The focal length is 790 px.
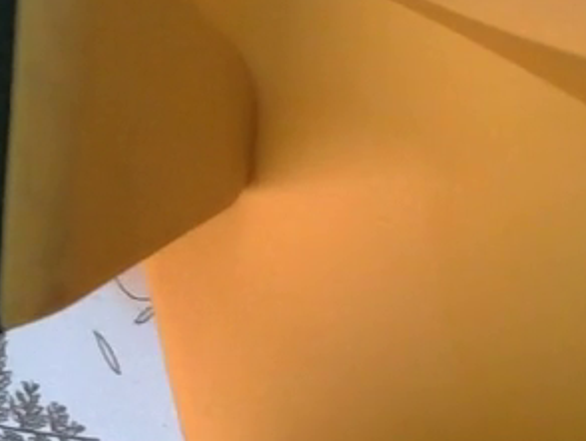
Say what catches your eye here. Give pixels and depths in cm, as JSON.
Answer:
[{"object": "paper", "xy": [453, 334], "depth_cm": 7.8}]

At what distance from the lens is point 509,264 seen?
0.246 feet

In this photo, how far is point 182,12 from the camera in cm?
7.2

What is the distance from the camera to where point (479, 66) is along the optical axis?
76mm

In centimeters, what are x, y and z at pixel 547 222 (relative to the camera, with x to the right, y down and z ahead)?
(2.3, 0.0, 7.3)

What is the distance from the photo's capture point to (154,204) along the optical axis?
0.071 m

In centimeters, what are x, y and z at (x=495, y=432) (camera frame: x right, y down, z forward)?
(2.0, 2.1, 7.6)

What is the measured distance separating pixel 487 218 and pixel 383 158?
12mm

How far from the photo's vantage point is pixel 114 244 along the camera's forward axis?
6.6 cm

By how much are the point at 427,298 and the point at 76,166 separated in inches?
1.49

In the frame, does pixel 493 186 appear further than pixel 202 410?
No

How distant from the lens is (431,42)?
7.9 cm

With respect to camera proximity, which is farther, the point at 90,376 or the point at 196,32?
the point at 90,376

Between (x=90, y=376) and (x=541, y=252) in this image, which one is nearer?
(x=541, y=252)

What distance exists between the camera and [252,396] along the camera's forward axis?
0.091m

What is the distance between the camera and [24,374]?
4.51 inches
